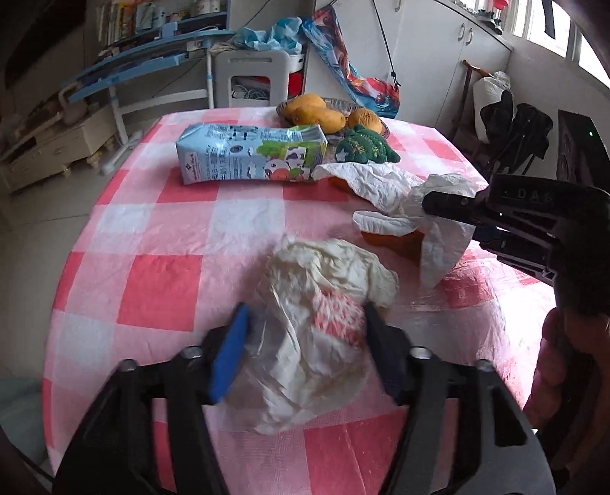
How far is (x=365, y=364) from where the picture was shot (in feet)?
0.318

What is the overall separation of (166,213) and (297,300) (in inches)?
5.36

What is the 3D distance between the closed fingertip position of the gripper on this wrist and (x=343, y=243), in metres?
0.044

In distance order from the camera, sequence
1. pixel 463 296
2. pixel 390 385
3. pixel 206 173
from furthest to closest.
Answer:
pixel 206 173, pixel 463 296, pixel 390 385

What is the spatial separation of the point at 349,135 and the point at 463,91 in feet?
4.395

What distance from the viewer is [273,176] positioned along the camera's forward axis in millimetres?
188

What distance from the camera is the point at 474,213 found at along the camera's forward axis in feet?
0.373

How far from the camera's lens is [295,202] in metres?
0.191

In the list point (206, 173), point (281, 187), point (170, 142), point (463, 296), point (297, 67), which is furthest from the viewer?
point (297, 67)

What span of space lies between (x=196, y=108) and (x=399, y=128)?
1.223 m

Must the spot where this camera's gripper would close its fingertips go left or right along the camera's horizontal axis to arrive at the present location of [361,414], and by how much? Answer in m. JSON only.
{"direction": "right", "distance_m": 0.030}

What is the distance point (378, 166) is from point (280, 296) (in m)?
0.156

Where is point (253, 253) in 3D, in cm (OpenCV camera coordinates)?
(-3.4, 0.4, 15.5)

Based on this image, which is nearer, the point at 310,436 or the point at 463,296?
the point at 310,436

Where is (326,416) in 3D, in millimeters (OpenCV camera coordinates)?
(11, 86, 97)

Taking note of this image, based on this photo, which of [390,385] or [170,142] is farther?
[170,142]

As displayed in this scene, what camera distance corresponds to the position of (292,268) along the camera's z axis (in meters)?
0.115

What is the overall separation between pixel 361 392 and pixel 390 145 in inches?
11.63

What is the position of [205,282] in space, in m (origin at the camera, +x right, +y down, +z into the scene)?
(-0.061, 0.022, 0.136)

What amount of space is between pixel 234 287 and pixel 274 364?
61 mm

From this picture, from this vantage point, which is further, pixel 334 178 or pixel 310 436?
pixel 334 178

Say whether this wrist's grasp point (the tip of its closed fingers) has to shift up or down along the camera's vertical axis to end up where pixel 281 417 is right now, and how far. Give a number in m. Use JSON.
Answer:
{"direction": "down", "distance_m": 0.040}

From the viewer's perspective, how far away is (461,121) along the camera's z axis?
3.281 feet

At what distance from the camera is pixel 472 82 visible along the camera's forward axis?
804 millimetres

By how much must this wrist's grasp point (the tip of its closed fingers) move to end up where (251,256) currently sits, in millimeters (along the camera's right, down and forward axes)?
(-35, -29, 22)

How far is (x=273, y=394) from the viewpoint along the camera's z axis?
0.086 metres

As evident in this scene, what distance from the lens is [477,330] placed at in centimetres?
13.1
